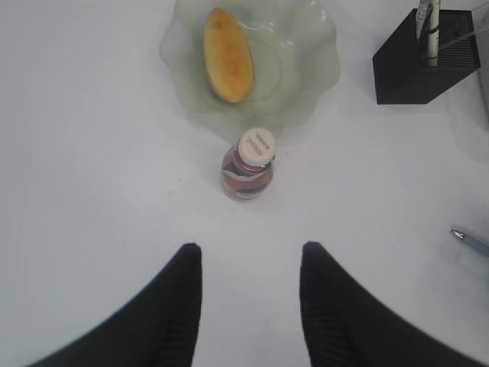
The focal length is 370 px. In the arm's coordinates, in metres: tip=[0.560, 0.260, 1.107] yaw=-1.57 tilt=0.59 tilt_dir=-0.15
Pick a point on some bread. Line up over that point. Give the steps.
Bread: pixel (226, 50)
Spot straight below the gripper: (217, 258)
Gap right in the image: about 0.001 m
Gap up in the image: about 0.239 m
Image right, in the arm's axes = (cos(yaw), sin(yaw)) = (cos(-1.57), sin(-1.57)) = (0.001, -1.000)
Image up, in the arm's axes = (-sin(yaw), cos(yaw)) = (1.000, 0.001)
Move = gap right * image right + gap up * image up = 0.001 * (0.001, -1.000) + 0.239 * (1.000, 0.001) = (0.239, -0.001) m
Goal = tip + move = (0.560, 0.260) + (0.239, -0.001) = (0.799, 0.259) m
Distance to move = sqrt(0.239^2 + (-0.001)^2) = 0.239 m
Lined up before moving (within 0.02 m)? 0.239 >= 0.02, so no
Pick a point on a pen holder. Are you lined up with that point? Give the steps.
Pen holder: pixel (406, 80)
Spot straight below the gripper: (217, 258)
Gap right in the image: about 0.214 m
Gap up in the image: about 0.208 m
Image right, in the arm's axes = (cos(yaw), sin(yaw)) = (cos(-1.57), sin(-1.57)) = (0.001, -1.000)
Image up, in the arm's axes = (-sin(yaw), cos(yaw)) = (1.000, 0.001)
Move = gap right * image right + gap up * image up = 0.214 * (0.001, -1.000) + 0.208 * (1.000, 0.001) = (0.208, -0.214) m
Goal = tip + move = (0.560, 0.260) + (0.208, -0.214) = (0.768, 0.046) m
Distance to move = sqrt(0.208^2 + (-0.214)^2) = 0.298 m
Lined up (within 0.02 m)? 0.298 >= 0.02, so no
